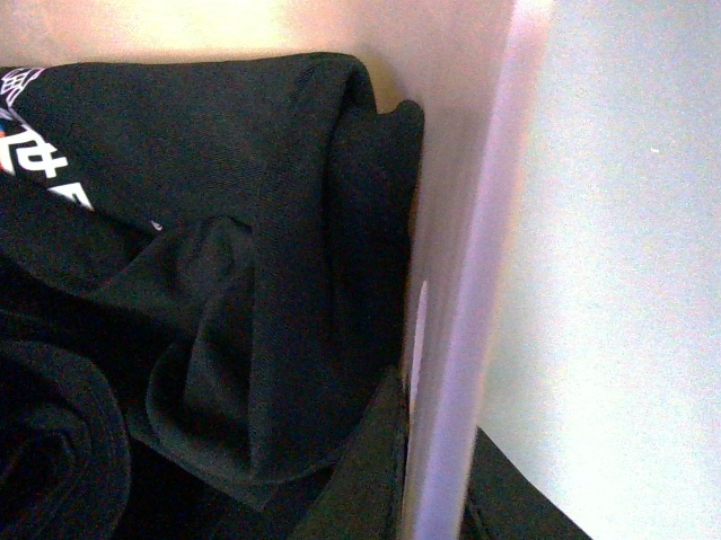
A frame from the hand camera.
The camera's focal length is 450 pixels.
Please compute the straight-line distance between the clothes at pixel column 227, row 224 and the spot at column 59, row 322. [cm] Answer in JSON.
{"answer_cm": 8.5}
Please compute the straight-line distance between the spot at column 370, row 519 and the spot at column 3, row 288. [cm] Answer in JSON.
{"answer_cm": 20.6}
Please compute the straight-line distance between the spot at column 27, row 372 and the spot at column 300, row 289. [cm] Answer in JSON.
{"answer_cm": 14.3}
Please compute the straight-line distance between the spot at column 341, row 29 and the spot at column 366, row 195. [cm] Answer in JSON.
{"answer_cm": 6.6}
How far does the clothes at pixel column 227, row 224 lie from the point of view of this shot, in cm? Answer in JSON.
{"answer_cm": 18.9}
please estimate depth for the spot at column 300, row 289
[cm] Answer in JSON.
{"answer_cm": 11.7}
